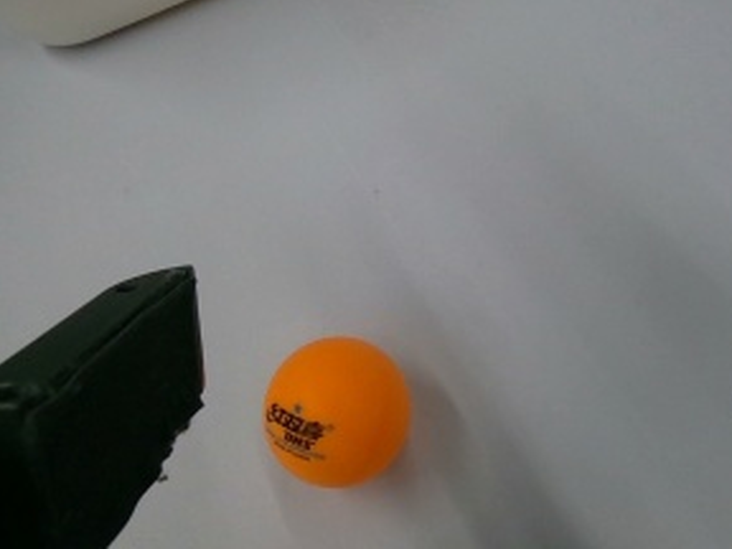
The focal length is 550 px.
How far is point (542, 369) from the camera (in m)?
0.174
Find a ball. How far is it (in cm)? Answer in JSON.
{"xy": [336, 410], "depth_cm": 13.6}
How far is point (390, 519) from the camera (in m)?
0.158
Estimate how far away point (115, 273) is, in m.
0.208
